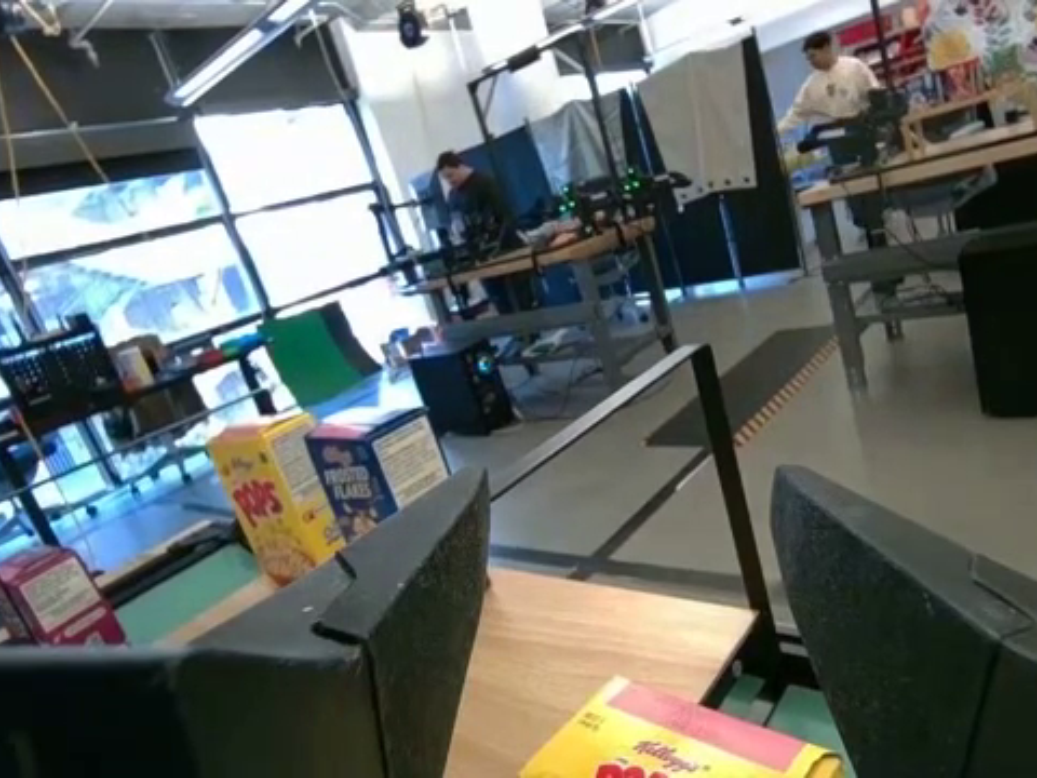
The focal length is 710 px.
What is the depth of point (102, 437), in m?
3.575
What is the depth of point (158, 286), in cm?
432.4
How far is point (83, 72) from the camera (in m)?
4.127
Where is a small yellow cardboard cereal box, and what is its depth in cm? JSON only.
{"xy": [640, 735], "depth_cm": 18.8}
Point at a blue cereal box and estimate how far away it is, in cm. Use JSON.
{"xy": [372, 446], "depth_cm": 38.4}
